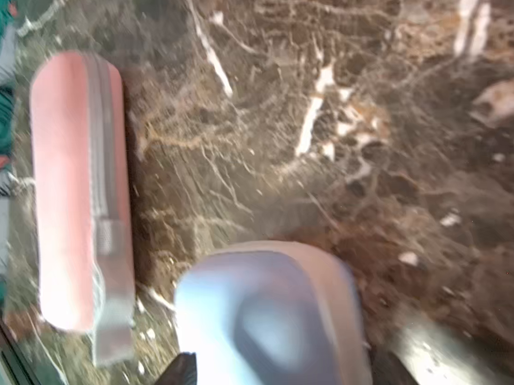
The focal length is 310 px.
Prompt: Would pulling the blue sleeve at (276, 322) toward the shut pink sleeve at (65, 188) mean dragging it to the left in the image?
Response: yes

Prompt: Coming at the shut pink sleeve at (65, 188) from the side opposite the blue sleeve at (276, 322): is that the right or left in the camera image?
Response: left

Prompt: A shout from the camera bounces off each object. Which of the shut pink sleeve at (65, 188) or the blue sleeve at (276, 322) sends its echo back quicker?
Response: the blue sleeve

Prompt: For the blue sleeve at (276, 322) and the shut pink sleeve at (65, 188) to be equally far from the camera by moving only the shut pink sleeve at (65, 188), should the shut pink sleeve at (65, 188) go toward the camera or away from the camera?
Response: toward the camera

